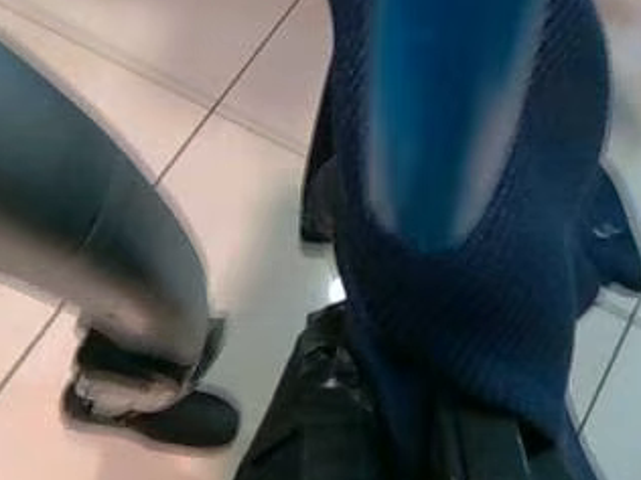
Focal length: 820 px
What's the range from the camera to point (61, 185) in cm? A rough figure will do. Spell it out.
Thirty-eight centimetres
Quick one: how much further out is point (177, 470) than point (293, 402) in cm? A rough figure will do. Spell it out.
Seventy-five centimetres
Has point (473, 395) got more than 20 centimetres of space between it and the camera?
No
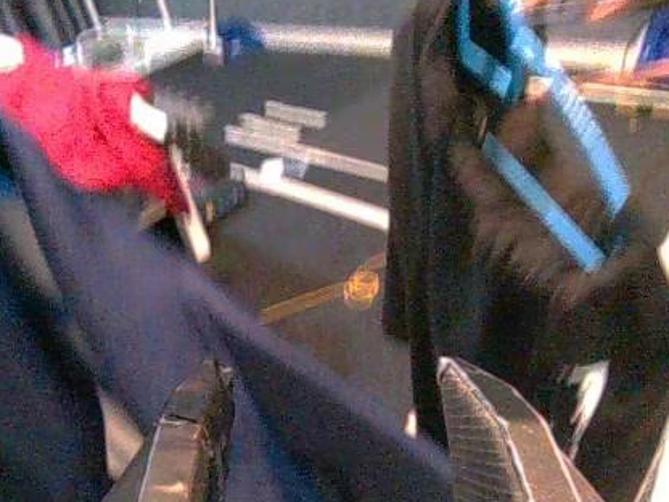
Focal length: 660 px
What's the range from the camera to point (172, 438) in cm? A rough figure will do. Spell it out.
Eight centimetres
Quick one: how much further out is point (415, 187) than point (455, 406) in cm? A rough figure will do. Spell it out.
Thirty-six centimetres
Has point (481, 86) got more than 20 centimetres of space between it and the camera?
Yes
